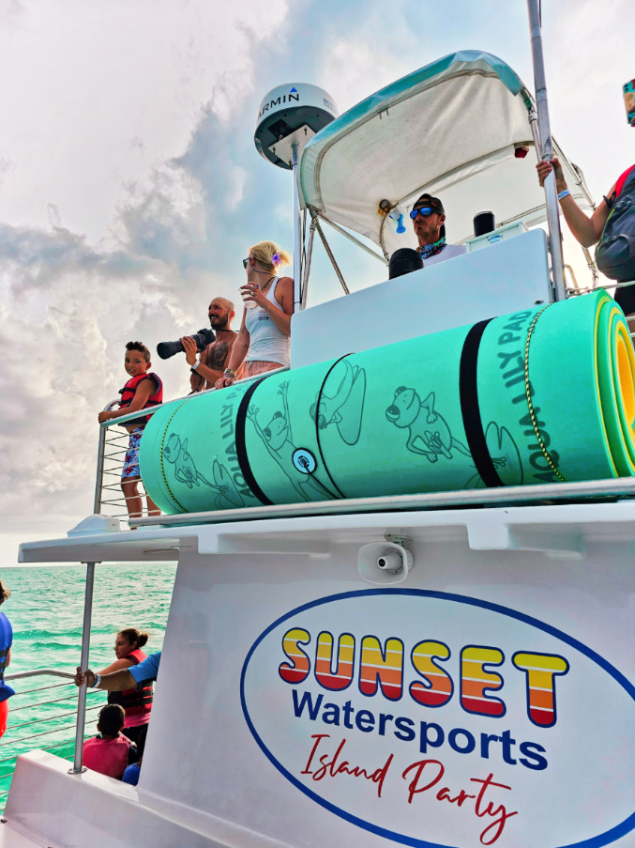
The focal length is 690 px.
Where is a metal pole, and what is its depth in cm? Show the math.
Position in the image: (83, 668)
Endpoints: (76, 773), (91, 562)
Apparent size = sqrt((91 - 76)**2 + (773 - 562)**2) = 212 px
Real size ~ 114.9 cm
Depth = focal length * real size / apparent size = 690 * 114.9 / 212 = 374.0 cm
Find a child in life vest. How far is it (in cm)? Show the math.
Position in the image: (128, 404)
Endpoints: (133, 516), (137, 342)
Apparent size = sqrt((137 - 133)**2 + (516 - 342)**2) = 174 px
Real size ~ 120.1 cm
Depth = focal length * real size / apparent size = 690 * 120.1 / 174 = 476.3 cm
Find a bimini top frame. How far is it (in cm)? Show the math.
Position in the image: (432, 151)
Endpoints: (297, 179), (553, 143)
Apparent size = sqrt((553 - 297)**2 + (179 - 143)**2) = 259 px
Real size ~ 160.9 cm
Depth = focal length * real size / apparent size = 690 * 160.9 / 259 = 428.7 cm
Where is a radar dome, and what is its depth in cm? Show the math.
Position in the image: (291, 119)
Endpoints: (260, 154), (321, 88)
Apparent size = sqrt((321 - 260)**2 + (154 - 88)**2) = 90 px
Real size ~ 57.7 cm
Depth = focal length * real size / apparent size = 690 * 57.7 / 90 = 442.4 cm
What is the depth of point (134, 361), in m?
4.932
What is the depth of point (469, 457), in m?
2.312
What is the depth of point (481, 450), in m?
2.287
